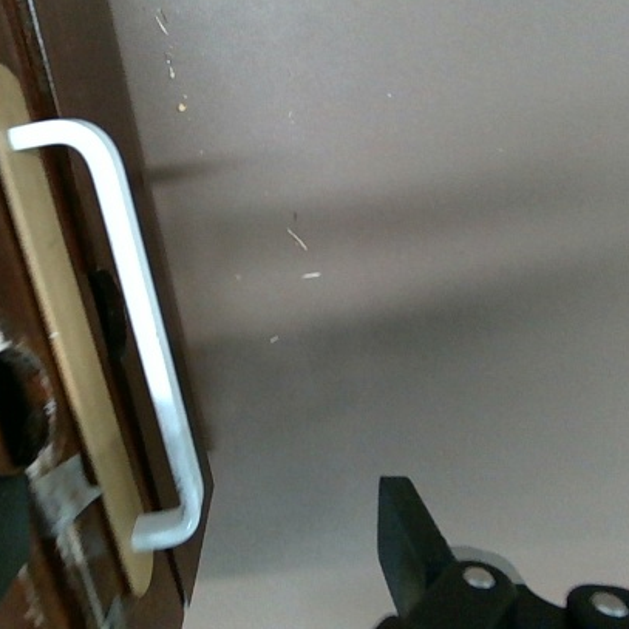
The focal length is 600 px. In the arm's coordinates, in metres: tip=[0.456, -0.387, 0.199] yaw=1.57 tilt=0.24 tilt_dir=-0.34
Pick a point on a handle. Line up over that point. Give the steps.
Handle: pixel (163, 529)
Spot straight below the gripper: (251, 261)
Offset right in the image ≈ -0.024 m
Offset up in the image ≈ -0.053 m
Image right, in the arm's axes = (cos(yaw), sin(yaw)) = (cos(1.57), sin(1.57)) = (0.001, 1.000)
Image up, in the arm's axes = (-sin(yaw), cos(yaw)) = (-1.000, 0.001)
Move = offset right × image right + offset up × image up = -0.024 × (0.001, 1.000) + (-0.053) × (-1.000, 0.001) = (0.053, -0.024) m
Target = tip + move = (0.456, -0.387) + (0.053, -0.024) = (0.509, -0.411) m
Length of the move = √(0.053² + (-0.024)²) = 0.058 m
Lined up to begin with (within 0.02 m)? 0.058 ≥ 0.02, so no
